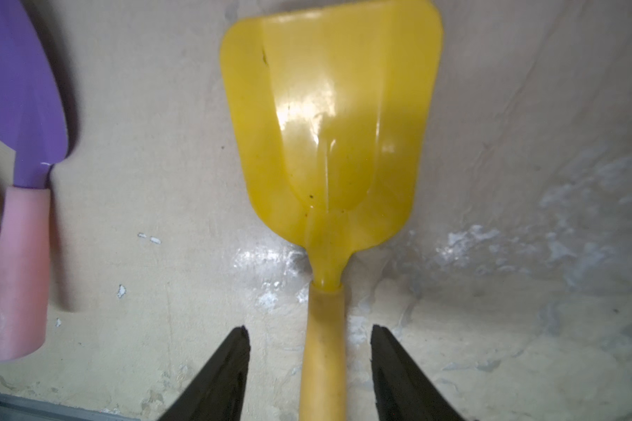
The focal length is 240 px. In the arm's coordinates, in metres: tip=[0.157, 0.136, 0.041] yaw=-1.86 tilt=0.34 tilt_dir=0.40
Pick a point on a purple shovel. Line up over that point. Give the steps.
Purple shovel: pixel (30, 92)
Spot straight below the gripper: (316, 319)
Gap right in the picture ≈ -0.169 m
Gap up in the picture ≈ 0.101 m
Picture right, in the arm's axes = (cos(yaw), sin(yaw)) = (cos(-1.86), sin(-1.86)) = (-0.285, -0.958)
Picture up, in the arm's axes = (-sin(yaw), cos(yaw)) = (0.958, -0.285)
Move = gap right × picture right + gap up × picture up = -0.169 × (-0.285, -0.958) + 0.101 × (0.958, -0.285) = (0.145, 0.133) m
Target = tip + move = (0.157, 0.136) + (0.145, 0.133) = (0.302, 0.269) m
Distance to move = √(0.145² + 0.133²) = 0.197 m
Already lined up (within 0.02 m)? 0.197 ≥ 0.02, so no
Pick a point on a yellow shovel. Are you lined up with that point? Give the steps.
Yellow shovel: pixel (329, 73)
Spot straight below the gripper: (316, 319)
Gap right in the picture ≈ 0.003 m
Gap up in the picture ≈ 0.097 m
Picture right, in the arm's axes = (cos(yaw), sin(yaw)) = (cos(-1.86), sin(-1.86)) = (-0.285, -0.958)
Picture up, in the arm's axes = (-sin(yaw), cos(yaw)) = (0.958, -0.285)
Move = gap right × picture right + gap up × picture up = 0.003 × (-0.285, -0.958) + 0.097 × (0.958, -0.285) = (0.092, -0.031) m
Target = tip + move = (0.157, 0.136) + (0.092, -0.031) = (0.249, 0.105) m
Distance to move = √(0.092² + (-0.031)²) = 0.097 m
Lined up (within 0.02 m)? 0.097 ≥ 0.02, so no
